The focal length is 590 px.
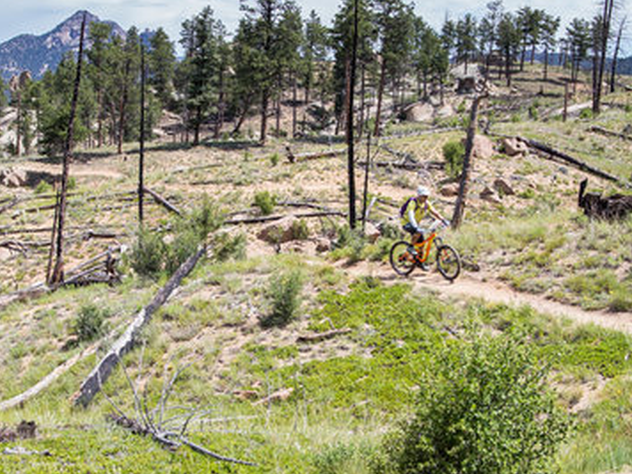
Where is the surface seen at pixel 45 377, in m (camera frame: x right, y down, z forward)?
(-5.98, 3.07, 12.67)

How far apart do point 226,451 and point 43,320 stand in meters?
11.3

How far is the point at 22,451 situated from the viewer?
674 cm

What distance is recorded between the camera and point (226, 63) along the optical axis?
2256 inches

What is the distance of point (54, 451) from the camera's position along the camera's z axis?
6836mm

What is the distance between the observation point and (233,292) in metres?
15.7

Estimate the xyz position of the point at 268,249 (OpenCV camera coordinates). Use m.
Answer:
(-1.88, 0.44, 22.50)

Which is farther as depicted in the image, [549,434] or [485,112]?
[485,112]

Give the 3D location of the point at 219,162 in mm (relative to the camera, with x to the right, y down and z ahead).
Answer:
(-7366, -5609, 43518)

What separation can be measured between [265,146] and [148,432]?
4563cm

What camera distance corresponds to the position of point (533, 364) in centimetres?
529

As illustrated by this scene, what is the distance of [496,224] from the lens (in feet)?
62.9

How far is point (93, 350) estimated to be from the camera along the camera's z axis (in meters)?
13.5

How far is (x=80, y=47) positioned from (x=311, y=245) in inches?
477

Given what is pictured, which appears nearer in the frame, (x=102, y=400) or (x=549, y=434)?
(x=549, y=434)

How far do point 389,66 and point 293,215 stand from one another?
43479 mm

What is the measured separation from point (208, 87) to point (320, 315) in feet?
147

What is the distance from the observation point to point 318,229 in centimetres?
2450

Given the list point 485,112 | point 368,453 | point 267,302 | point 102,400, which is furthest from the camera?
point 485,112

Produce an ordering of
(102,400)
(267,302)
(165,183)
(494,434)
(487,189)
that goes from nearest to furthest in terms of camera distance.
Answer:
(494,434)
(102,400)
(267,302)
(487,189)
(165,183)

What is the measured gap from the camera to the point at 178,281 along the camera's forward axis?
1624 centimetres

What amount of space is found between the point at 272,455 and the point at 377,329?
5742 millimetres

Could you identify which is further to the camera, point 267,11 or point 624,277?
point 267,11
